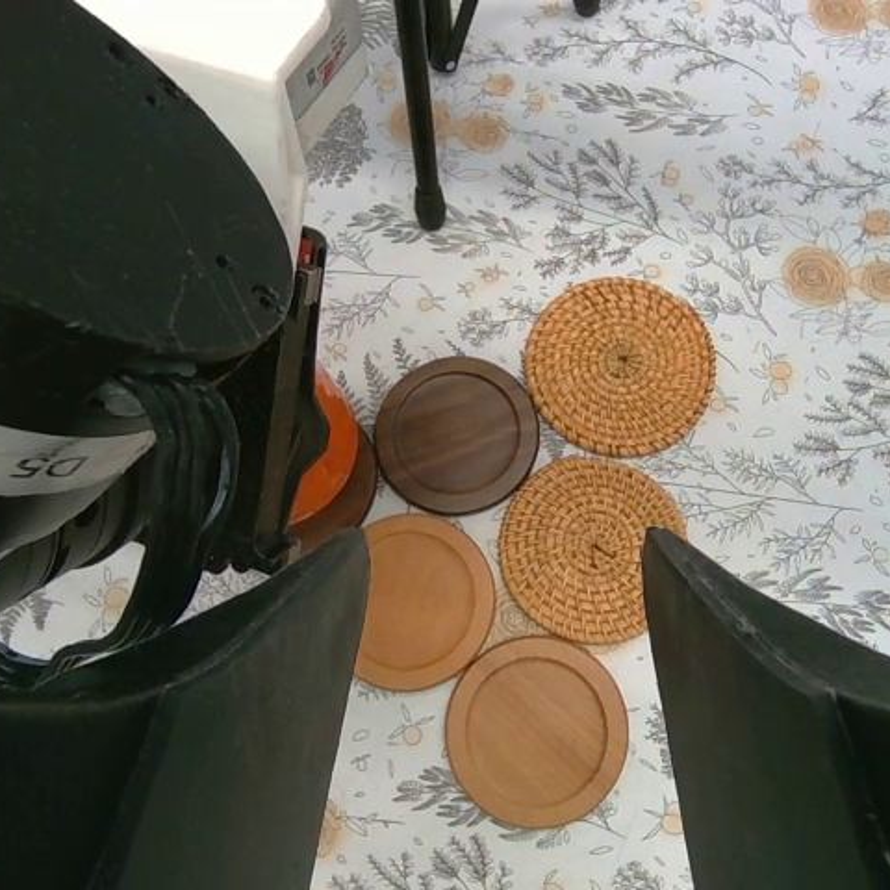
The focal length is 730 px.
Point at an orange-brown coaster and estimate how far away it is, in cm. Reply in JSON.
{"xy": [536, 709], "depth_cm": 35.9}
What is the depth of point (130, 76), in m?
0.108
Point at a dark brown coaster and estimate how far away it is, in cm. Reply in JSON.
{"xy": [458, 421], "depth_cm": 40.0}
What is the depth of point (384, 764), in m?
0.359
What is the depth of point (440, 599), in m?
0.374
